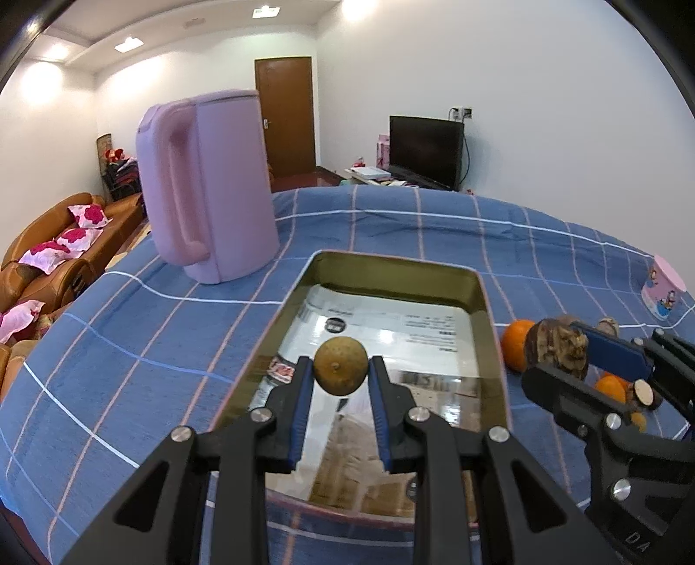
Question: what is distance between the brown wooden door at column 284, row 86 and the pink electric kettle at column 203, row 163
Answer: 415.7 cm

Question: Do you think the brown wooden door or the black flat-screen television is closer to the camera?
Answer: The black flat-screen television

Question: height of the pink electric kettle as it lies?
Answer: 19.5 cm

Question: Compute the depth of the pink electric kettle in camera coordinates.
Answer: 20.6 cm

